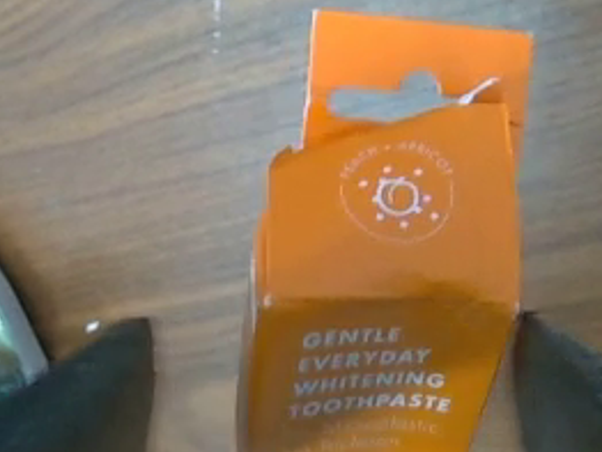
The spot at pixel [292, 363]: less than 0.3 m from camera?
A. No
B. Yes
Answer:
B. Yes
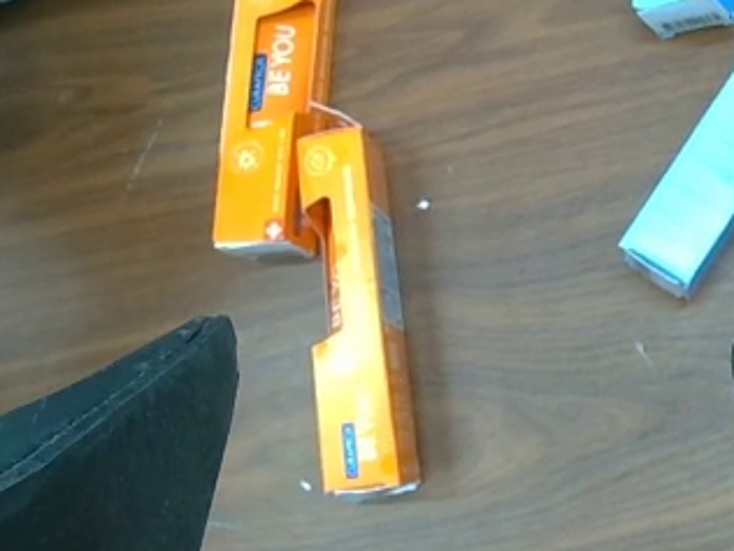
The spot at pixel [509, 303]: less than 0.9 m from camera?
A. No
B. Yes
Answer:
B. Yes
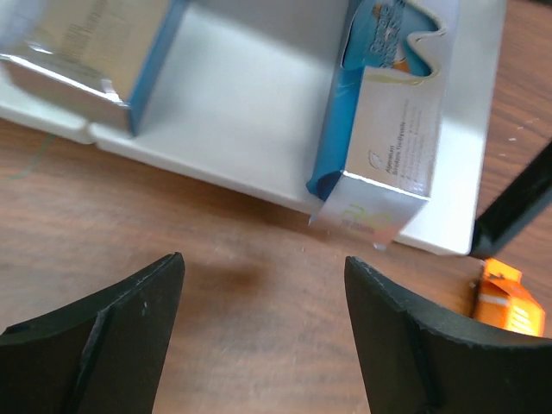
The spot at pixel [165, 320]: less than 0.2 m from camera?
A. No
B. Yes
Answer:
B. Yes
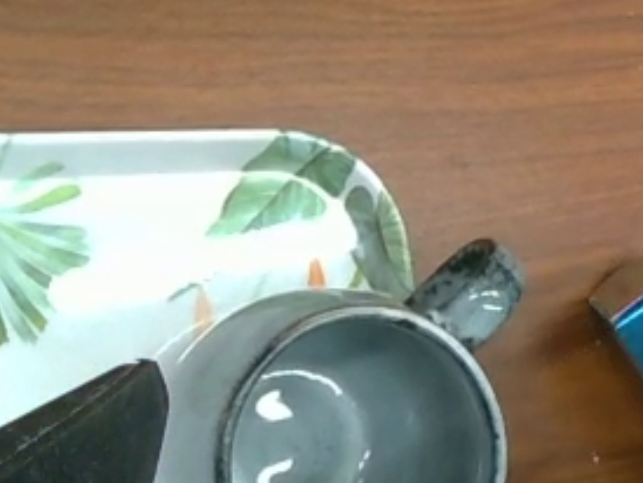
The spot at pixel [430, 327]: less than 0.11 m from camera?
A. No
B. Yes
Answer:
A. No
